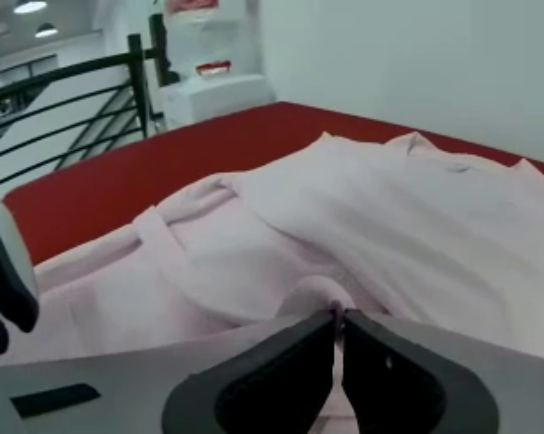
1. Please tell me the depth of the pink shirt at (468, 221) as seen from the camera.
about 0.23 m
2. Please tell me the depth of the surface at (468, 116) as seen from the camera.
about 0.40 m
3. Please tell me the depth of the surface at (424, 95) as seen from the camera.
about 0.46 m
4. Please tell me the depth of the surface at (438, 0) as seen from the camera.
about 0.34 m
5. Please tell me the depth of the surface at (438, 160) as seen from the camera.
about 0.36 m
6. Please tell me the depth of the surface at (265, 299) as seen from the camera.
about 0.20 m
